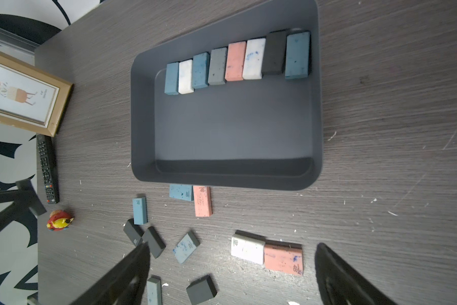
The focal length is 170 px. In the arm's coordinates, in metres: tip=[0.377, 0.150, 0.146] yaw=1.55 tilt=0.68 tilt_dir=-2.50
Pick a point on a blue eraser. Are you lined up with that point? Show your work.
Blue eraser: at (297, 40)
Spot straight below the gripper: (285, 202)
Error right in the image ≈ 0.018 m
Error up in the image ≈ 0.177 m
Image right, in the arm's axes = (cos(yaw), sin(yaw)) = (cos(1.55), sin(1.55)) = (0.021, 1.000)
Image up, in the arm's axes = (-sin(yaw), cos(yaw)) = (-1.000, 0.021)
Move = error right × image right + error up × image up = 0.018 × (0.021, 1.000) + 0.177 × (-1.000, 0.021) = (-0.177, 0.022) m
Target = tip + move = (0.377, 0.150) + (-0.177, 0.022) = (0.200, 0.172) m
Distance to move = √((-0.177)² + 0.022²) = 0.178 m
Lined up (within 0.02 m)? 0.178 ≥ 0.02, so no
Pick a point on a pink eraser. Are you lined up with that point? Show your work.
Pink eraser: at (236, 53)
Spot straight below the gripper: (285, 202)
Error right in the image ≈ -0.058 m
Error up in the image ≈ 0.182 m
Image right, in the arm's axes = (cos(yaw), sin(yaw)) = (cos(1.55), sin(1.55)) = (0.021, 1.000)
Image up, in the arm's axes = (-sin(yaw), cos(yaw)) = (-1.000, 0.021)
Move = error right × image right + error up × image up = -0.058 × (0.021, 1.000) + 0.182 × (-1.000, 0.021) = (-0.183, -0.054) m
Target = tip + move = (0.377, 0.150) + (-0.183, -0.054) = (0.194, 0.096) m
Distance to move = √((-0.183)² + (-0.054)²) = 0.191 m
Lined up (within 0.02 m)? 0.191 ≥ 0.02, so no
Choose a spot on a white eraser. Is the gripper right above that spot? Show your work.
White eraser: at (254, 50)
Spot straight below the gripper: (285, 202)
Error right in the image ≈ -0.032 m
Error up in the image ≈ 0.179 m
Image right, in the arm's axes = (cos(yaw), sin(yaw)) = (cos(1.55), sin(1.55)) = (0.021, 1.000)
Image up, in the arm's axes = (-sin(yaw), cos(yaw)) = (-1.000, 0.021)
Move = error right × image right + error up × image up = -0.032 × (0.021, 1.000) + 0.179 × (-1.000, 0.021) = (-0.180, -0.028) m
Target = tip + move = (0.377, 0.150) + (-0.180, -0.028) = (0.197, 0.122) m
Distance to move = √((-0.180)² + (-0.028)²) = 0.182 m
Lined up (within 0.02 m)? 0.182 ≥ 0.02, so no
